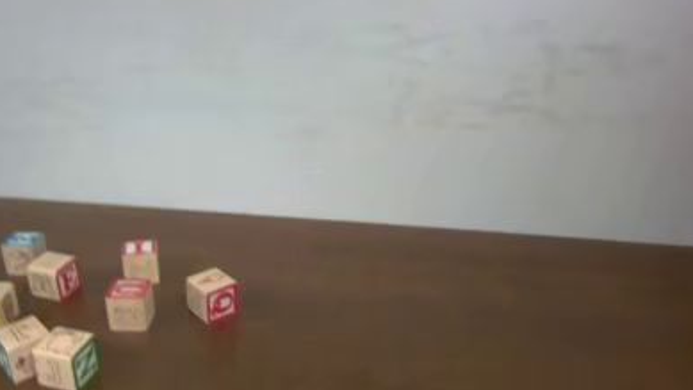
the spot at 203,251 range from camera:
22.2 inches.
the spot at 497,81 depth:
23.5 inches.
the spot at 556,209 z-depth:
25.3 inches.
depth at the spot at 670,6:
22.3 inches.
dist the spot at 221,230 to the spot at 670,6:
18.6 inches.
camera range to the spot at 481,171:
24.8 inches.
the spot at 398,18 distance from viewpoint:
22.7 inches.
